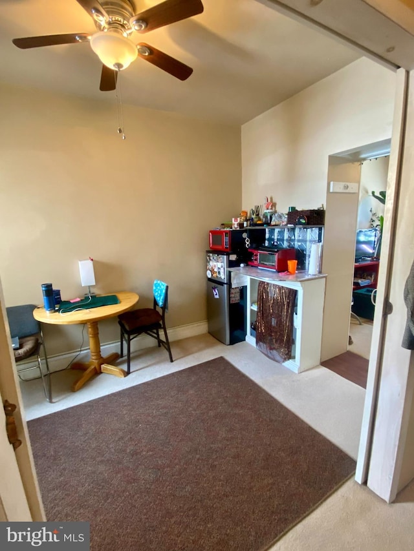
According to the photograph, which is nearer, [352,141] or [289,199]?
[352,141]

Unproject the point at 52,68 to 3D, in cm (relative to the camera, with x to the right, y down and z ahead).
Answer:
(-125, -167, 203)

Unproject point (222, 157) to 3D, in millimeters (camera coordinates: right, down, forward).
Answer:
(200, -1550, 3324)

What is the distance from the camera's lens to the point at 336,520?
127 centimetres

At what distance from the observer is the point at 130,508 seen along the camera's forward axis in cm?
136

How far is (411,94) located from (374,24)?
0.39 metres

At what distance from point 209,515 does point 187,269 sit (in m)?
2.41

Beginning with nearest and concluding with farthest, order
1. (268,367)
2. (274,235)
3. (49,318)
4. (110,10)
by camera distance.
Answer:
(110,10), (49,318), (268,367), (274,235)

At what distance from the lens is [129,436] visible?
182cm

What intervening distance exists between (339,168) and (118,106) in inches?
92.3

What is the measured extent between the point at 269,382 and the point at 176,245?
74.0 inches

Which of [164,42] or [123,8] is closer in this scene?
[123,8]

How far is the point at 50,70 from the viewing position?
2066 mm

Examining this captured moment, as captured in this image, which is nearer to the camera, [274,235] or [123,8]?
[123,8]

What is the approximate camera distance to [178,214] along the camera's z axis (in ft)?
10.3

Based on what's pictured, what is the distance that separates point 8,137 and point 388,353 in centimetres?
330

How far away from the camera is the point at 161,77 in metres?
2.21

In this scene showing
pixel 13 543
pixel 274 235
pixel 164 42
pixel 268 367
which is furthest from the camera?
pixel 274 235

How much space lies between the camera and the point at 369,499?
4.46 feet

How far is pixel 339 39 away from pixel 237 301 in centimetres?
247

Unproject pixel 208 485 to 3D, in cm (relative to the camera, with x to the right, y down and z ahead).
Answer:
(1, 122, 146)

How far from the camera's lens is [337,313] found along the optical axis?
2.72 m

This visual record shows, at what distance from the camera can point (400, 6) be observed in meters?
0.81
